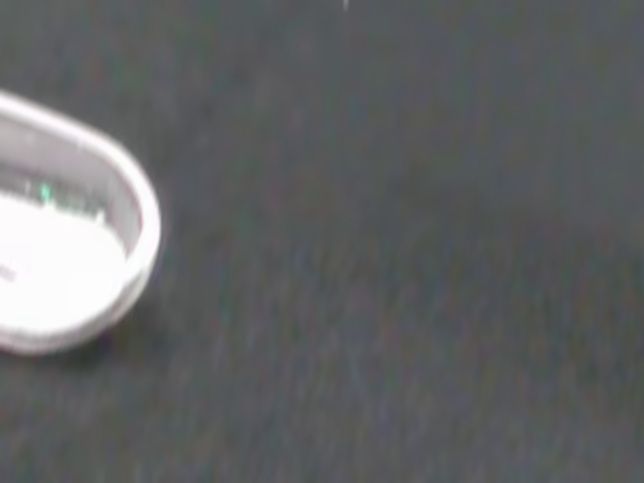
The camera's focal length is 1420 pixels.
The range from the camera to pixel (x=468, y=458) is 213 mm.
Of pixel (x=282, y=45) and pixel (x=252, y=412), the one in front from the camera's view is pixel (x=252, y=412).
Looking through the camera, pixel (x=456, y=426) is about 217 mm away.
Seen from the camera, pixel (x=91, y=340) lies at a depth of 222 mm.
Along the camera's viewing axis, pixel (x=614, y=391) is 225 mm out.
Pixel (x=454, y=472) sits 211 mm from the camera.
